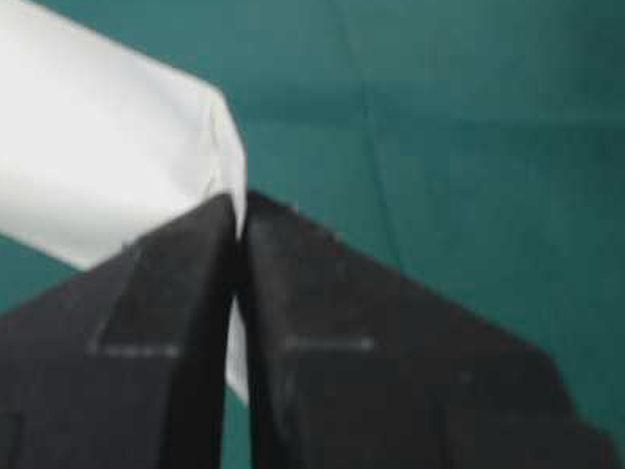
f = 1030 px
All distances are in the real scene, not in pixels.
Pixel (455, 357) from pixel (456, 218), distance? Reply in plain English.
The actual distance between pixel (455, 357) and pixel (456, 218) is close to 32.9 centimeters.

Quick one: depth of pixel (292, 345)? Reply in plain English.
From the look of it, pixel (292, 345) is 9.3 centimeters from the camera.

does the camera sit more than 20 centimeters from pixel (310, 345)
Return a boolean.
false

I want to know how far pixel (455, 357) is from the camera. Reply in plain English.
The range from the camera to pixel (455, 357) is 8.8 centimeters.

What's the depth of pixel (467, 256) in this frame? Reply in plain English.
Pixel (467, 256) has a depth from the camera of 39.9 centimeters.

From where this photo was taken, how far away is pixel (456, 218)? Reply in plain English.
The depth of pixel (456, 218) is 41.4 centimeters.

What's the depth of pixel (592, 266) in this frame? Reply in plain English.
The picture puts pixel (592, 266) at a depth of 40.7 centimeters.

